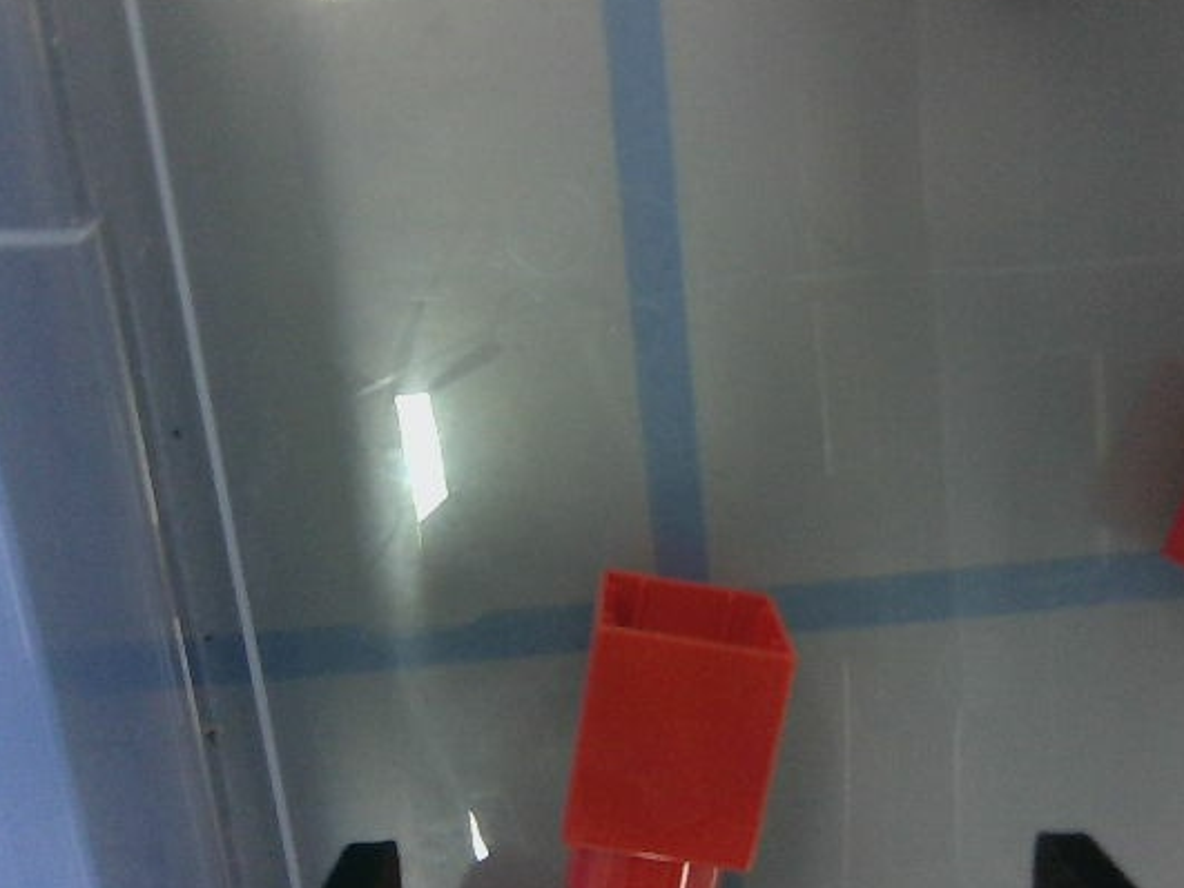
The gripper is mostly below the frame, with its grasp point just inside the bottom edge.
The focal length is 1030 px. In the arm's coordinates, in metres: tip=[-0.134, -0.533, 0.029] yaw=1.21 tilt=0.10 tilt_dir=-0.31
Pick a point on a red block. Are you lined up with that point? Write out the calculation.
Red block: pixel (672, 744)
Going straight down, the gripper lands at: (707, 841)
Gap right in the picture ≈ -0.006 m
Gap up in the picture ≈ 0.015 m
Picture right, in the arm's axes = (cos(yaw), sin(yaw)) = (cos(1.21), sin(1.21)) = (0.353, 0.936)
Picture up, in the arm's axes = (-sin(yaw), cos(yaw)) = (-0.936, 0.353)
Move = gap right · picture right + gap up · picture up = -0.006 · (0.353, 0.936) + 0.015 · (-0.936, 0.353) = (-0.016, 0.000) m
Target = tip + move = (-0.134, -0.533) + (-0.016, 0.000) = (-0.150, -0.533) m
Distance to move = √((-0.016)² + 0.000²) = 0.016 m
Lined up (within 0.02 m)? 0.016 < 0.02, so yes
